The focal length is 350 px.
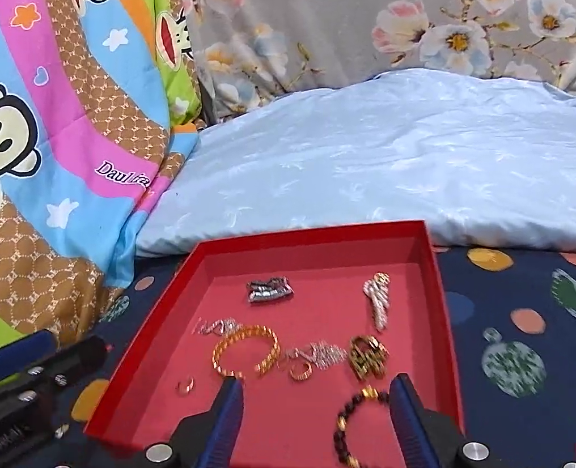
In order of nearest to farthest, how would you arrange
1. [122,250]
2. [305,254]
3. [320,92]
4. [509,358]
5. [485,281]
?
1. [509,358]
2. [485,281]
3. [305,254]
4. [122,250]
5. [320,92]

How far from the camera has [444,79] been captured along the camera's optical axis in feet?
2.935

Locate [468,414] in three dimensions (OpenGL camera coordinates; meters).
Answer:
(0.118, -0.114, -0.185)

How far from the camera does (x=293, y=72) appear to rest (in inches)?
42.06

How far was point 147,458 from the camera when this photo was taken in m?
0.066

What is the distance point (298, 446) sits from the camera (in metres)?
0.199

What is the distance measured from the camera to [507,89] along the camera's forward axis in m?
0.798

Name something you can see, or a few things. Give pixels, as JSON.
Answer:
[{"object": "dark beaded bracelet", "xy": [353, 430]}]

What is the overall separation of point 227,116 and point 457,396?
1.187m

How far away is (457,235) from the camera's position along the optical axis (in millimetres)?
335

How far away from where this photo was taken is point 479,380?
0.205 m

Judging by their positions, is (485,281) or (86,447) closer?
(86,447)

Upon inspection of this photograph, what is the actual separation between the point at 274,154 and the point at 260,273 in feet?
0.993

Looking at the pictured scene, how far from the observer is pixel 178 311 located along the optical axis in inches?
12.84

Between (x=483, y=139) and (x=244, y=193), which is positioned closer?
(x=244, y=193)

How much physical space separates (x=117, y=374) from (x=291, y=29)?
105.5 cm

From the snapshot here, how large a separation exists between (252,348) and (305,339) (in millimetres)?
48

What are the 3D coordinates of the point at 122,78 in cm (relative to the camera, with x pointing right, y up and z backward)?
(-36.8, 36.2, -67.2)
